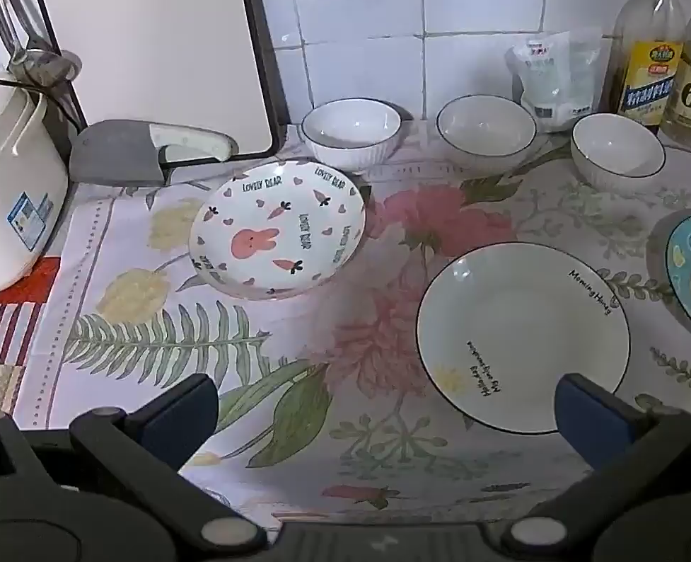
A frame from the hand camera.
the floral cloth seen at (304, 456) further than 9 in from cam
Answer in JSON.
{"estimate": true}
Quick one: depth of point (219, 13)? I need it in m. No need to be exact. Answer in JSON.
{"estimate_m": 0.55}
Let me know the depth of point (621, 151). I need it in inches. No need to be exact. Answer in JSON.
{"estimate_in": 23}
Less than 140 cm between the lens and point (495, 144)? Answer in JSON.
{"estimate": true}
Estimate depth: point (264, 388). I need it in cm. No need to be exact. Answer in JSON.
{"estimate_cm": 50}
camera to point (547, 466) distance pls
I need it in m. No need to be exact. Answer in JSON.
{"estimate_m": 0.43}
